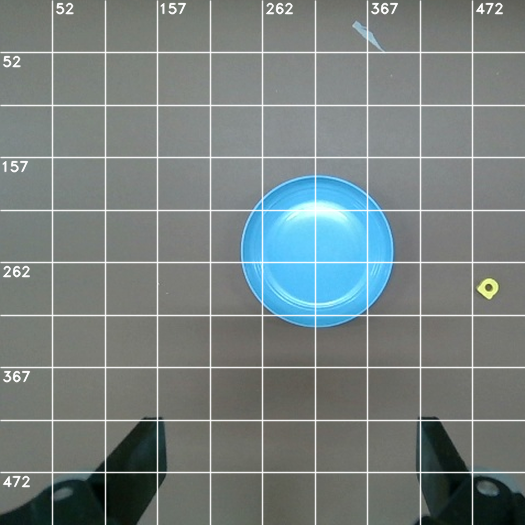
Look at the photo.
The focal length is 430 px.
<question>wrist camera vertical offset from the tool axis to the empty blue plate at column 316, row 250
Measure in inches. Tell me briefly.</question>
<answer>The empty blue plate at column 316, row 250 is 2in up.</answer>
